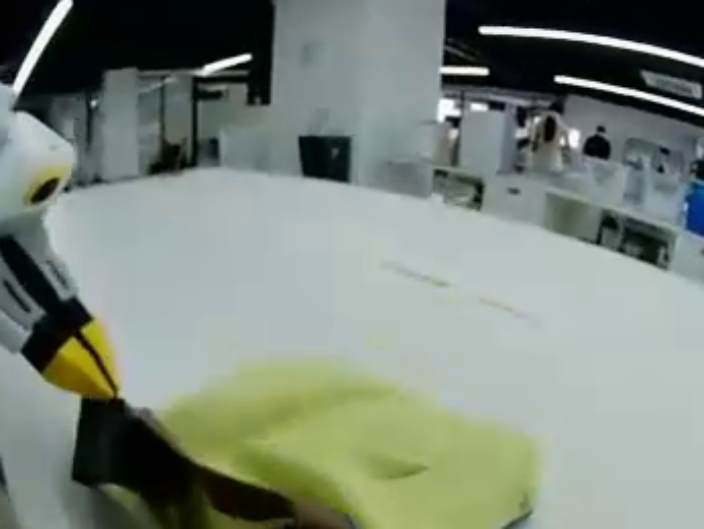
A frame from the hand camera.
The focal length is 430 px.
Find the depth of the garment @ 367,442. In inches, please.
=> It's 10.0 in away.
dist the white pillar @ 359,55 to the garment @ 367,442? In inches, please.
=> ~123.0 in
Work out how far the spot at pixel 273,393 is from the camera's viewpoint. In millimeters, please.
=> Estimated at 295 mm.
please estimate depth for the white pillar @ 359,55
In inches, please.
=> Looks like 114.4 in.
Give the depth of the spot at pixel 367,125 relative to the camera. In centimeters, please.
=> Estimated at 305.4 cm.
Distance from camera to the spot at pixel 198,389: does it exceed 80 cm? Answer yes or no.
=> No.
